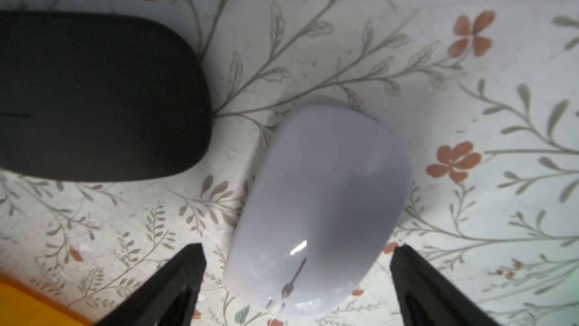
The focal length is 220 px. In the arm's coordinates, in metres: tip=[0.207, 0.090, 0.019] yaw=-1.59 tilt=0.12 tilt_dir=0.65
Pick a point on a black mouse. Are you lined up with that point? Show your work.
Black mouse: pixel (106, 114)
Spot straight below the gripper: (301, 254)
Error right in the picture ≈ -0.071 m
Error up in the picture ≈ 0.059 m
Picture right, in the arm's axes = (cos(yaw), sin(yaw)) = (cos(-1.59), sin(-1.59)) = (-0.019, -1.000)
Picture up, in the arm's axes = (-sin(yaw), cos(yaw)) = (1.000, -0.019)
Move = error right × picture right + error up × picture up = -0.071 × (-0.019, -1.000) + 0.059 × (1.000, -0.019) = (0.060, 0.070) m
Target = tip + move = (0.207, 0.090) + (0.060, 0.070) = (0.267, 0.160) m
Length of the move = √(0.060² + 0.070²) = 0.092 m
Lined up (within 0.02 m)? 0.092 ≥ 0.02, so no
